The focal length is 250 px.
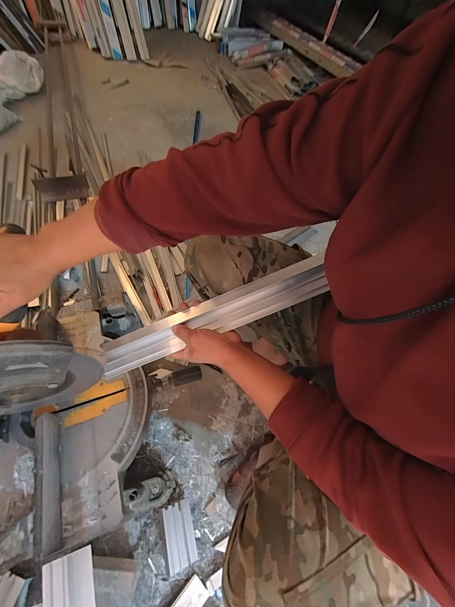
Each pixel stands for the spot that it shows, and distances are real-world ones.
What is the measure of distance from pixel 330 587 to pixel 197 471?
45.0 cm

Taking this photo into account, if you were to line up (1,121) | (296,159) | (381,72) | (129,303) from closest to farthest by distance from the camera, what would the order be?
(381,72)
(296,159)
(129,303)
(1,121)

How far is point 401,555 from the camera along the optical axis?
20.4cm

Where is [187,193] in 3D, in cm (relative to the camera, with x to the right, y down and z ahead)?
(-4.3, -11.7, 26.1)

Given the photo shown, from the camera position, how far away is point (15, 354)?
0.307 meters

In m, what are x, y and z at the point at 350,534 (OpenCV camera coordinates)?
(0.133, 0.249, 0.266)

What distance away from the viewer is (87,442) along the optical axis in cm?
52.2

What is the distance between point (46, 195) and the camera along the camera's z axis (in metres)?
0.931

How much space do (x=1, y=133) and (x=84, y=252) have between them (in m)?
1.705

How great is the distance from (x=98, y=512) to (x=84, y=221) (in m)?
0.524

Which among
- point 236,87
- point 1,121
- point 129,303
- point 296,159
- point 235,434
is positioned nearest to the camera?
point 296,159

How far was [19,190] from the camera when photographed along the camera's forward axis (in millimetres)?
1065

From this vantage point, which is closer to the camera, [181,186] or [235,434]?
[181,186]

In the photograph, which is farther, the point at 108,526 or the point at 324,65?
the point at 324,65

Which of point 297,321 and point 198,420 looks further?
point 198,420

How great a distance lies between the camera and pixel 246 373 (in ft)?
1.184

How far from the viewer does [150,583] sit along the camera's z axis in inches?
20.20

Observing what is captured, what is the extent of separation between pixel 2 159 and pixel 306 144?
1.639 metres

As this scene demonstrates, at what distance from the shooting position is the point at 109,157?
134.2 centimetres

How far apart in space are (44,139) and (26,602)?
1815mm

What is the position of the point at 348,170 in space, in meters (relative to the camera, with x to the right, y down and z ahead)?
(0.091, -0.100, 0.185)

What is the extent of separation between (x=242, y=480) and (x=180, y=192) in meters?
0.639

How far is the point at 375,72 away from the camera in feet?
0.509
